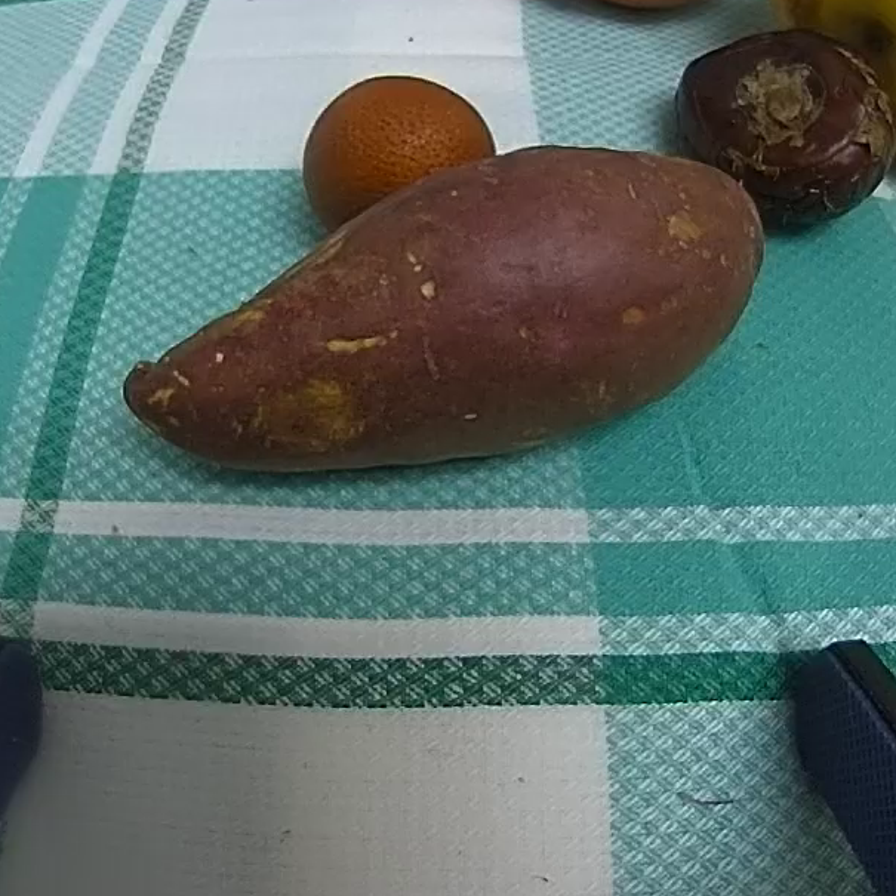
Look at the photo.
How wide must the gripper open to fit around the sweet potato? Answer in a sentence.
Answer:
The breadth of the sweet potato is about 36 mm.
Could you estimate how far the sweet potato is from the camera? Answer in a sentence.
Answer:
The sweet potato has a depth from the camera of 111 mm.
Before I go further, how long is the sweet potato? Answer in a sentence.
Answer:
The longest measurement of the sweet potato is around 89 mm.
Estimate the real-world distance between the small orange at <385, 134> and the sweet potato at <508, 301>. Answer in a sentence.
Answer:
The small orange at <385, 134> and the sweet potato at <508, 301> sit about 41 mm from each other.
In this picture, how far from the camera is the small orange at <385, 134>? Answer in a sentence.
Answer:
The distance between the camera and the small orange at <385, 134> comes out to 136 mm.
